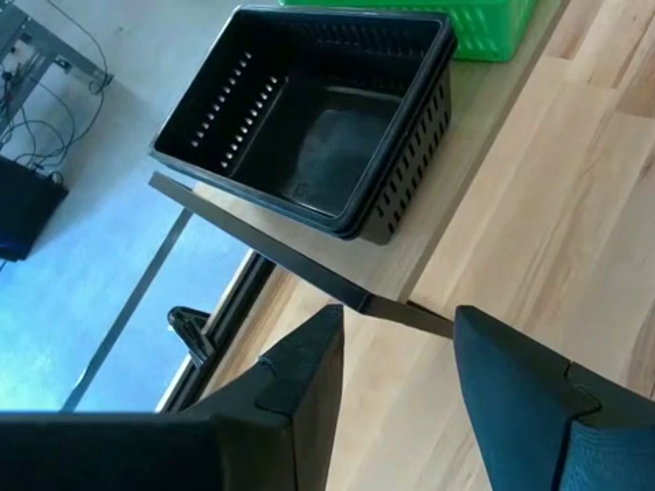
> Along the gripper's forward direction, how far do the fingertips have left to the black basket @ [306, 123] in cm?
21.2 centimeters
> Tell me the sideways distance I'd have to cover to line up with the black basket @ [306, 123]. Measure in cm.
left 5.1 centimeters
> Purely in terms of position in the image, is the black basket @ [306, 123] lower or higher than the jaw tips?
higher
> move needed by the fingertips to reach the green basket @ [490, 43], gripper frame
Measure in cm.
right 5.6 centimeters, up 7.9 centimeters, forward 16.7 centimeters
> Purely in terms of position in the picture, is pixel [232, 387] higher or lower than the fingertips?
lower
